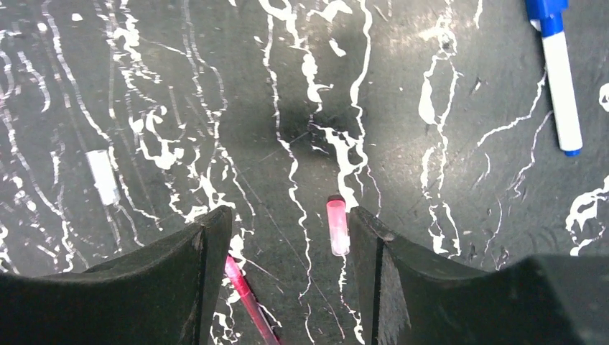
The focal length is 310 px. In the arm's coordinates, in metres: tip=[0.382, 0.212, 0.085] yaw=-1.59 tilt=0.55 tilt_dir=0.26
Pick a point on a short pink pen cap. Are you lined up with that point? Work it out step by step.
Short pink pen cap: pixel (337, 226)
Where the gripper would land: (308, 167)
Offset right in the image ≈ 0.021 m
Offset up in the image ≈ -0.045 m
Image right, in the arm's axes = (cos(yaw), sin(yaw)) = (cos(-1.59), sin(-1.59)) = (-0.019, -1.000)
Image up, in the arm's axes = (-sin(yaw), cos(yaw)) = (1.000, -0.019)
Move = offset right × image right + offset up × image up = 0.021 × (-0.019, -1.000) + (-0.045) × (1.000, -0.019) = (-0.045, -0.020) m
Target = tip + move = (0.382, 0.212) + (-0.045, -0.020) = (0.337, 0.192) m
Distance to move = √((-0.045)² + (-0.020)²) = 0.049 m
Lined up (within 0.02 m)? 0.049 ≥ 0.02, so no
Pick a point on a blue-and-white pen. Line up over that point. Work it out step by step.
Blue-and-white pen: pixel (561, 83)
Where the gripper would land: (308, 167)
Offset right in the image ≈ 0.141 m
Offset up in the image ≈ 0.058 m
Image right, in the arm's axes = (cos(yaw), sin(yaw)) = (cos(-1.59), sin(-1.59)) = (-0.019, -1.000)
Image up, in the arm's axes = (-sin(yaw), cos(yaw)) = (1.000, -0.019)
Move = offset right × image right + offset up × image up = 0.141 × (-0.019, -1.000) + 0.058 × (1.000, -0.019) = (0.055, -0.142) m
Target = tip + move = (0.382, 0.212) + (0.055, -0.142) = (0.437, 0.070) m
Distance to move = √(0.055² + (-0.142)²) = 0.152 m
Lined up already (within 0.02 m)? 0.152 ≥ 0.02, so no
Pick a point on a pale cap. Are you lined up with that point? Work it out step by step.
Pale cap: pixel (104, 176)
Where the gripper would land: (308, 167)
Offset right in the image ≈ -0.155 m
Offset up in the image ≈ -0.013 m
Image right, in the arm's axes = (cos(yaw), sin(yaw)) = (cos(-1.59), sin(-1.59)) = (-0.019, -1.000)
Image up, in the arm's axes = (-sin(yaw), cos(yaw)) = (1.000, -0.019)
Move = offset right × image right + offset up × image up = -0.155 × (-0.019, -1.000) + (-0.013) × (1.000, -0.019) = (-0.010, 0.155) m
Target = tip + move = (0.382, 0.212) + (-0.010, 0.155) = (0.372, 0.367) m
Distance to move = √((-0.010)² + 0.155²) = 0.155 m
Lined up (within 0.02 m)? 0.155 ≥ 0.02, so no
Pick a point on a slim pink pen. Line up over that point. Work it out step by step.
Slim pink pen: pixel (245, 296)
Where the gripper would land: (308, 167)
Offset right in the image ≈ -0.050 m
Offset up in the image ≈ -0.111 m
Image right, in the arm's axes = (cos(yaw), sin(yaw)) = (cos(-1.59), sin(-1.59)) = (-0.019, -1.000)
Image up, in the arm's axes = (-sin(yaw), cos(yaw)) = (1.000, -0.019)
Move = offset right × image right + offset up × image up = -0.050 × (-0.019, -1.000) + (-0.111) × (1.000, -0.019) = (-0.110, 0.052) m
Target = tip + move = (0.382, 0.212) + (-0.110, 0.052) = (0.272, 0.264) m
Distance to move = √((-0.110)² + 0.052²) = 0.122 m
Lined up already (within 0.02 m)? 0.122 ≥ 0.02, so no
